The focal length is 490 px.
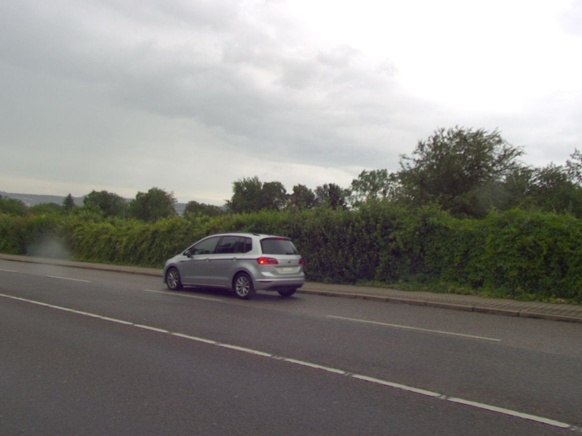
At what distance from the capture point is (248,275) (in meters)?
11.2

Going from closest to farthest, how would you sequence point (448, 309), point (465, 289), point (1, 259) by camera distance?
1. point (448, 309)
2. point (465, 289)
3. point (1, 259)

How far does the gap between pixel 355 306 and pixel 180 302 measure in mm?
3905

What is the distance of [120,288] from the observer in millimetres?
13892

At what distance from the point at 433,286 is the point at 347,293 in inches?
95.5

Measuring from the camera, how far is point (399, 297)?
1231 cm

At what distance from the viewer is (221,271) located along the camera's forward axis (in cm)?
1181

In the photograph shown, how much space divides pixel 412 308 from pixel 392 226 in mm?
3988

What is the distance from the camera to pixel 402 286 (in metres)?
13.6

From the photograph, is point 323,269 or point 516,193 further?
point 516,193

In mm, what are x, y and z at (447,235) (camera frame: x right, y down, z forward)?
(4402, 476, 13712)

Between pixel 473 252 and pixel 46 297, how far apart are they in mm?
10700

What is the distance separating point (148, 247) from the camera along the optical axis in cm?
2196

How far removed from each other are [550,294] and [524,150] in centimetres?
633

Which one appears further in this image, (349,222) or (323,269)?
(349,222)

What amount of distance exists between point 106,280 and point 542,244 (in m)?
13.2

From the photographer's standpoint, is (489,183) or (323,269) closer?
(323,269)

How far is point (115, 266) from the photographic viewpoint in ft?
75.2

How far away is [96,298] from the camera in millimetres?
11152

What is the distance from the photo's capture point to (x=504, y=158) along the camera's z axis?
17.1m

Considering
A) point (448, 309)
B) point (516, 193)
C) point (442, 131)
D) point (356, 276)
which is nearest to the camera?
point (448, 309)

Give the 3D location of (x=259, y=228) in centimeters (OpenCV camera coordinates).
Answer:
(-116, 40, 1774)

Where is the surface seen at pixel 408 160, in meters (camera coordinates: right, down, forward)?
(4.41, -2.09, 18.31)
